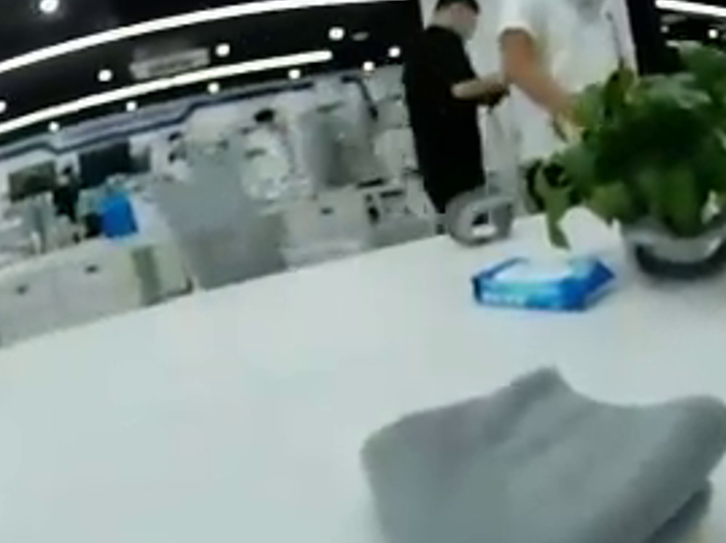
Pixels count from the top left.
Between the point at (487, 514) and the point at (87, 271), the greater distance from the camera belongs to the point at (87, 271).
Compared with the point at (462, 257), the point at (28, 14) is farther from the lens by 270 cm.
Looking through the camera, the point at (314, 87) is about 589 cm away.
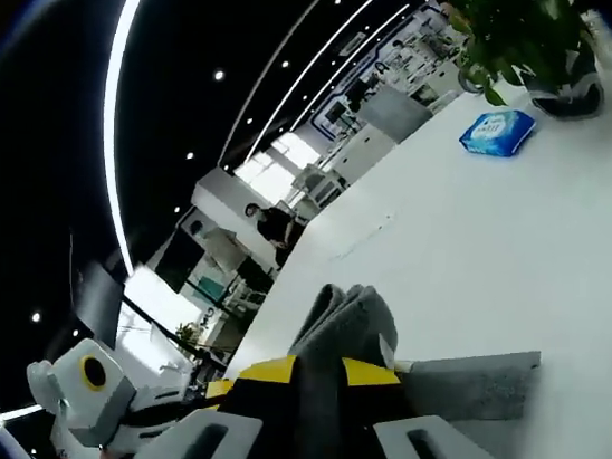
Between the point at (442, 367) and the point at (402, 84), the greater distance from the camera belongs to the point at (402, 84).
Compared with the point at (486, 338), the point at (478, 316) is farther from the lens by 3 cm.
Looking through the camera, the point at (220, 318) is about 201 cm away.
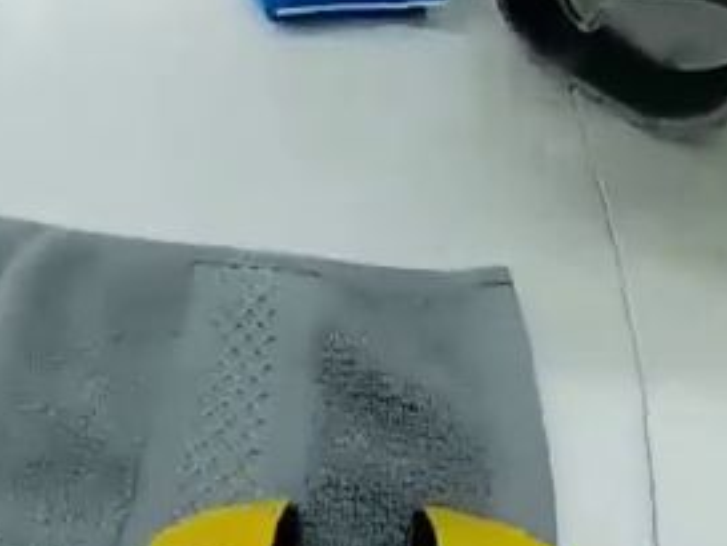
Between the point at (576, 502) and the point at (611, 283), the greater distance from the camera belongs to the point at (611, 283).
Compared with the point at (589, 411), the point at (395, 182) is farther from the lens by 6 cm.
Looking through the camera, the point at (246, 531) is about 10 cm away.
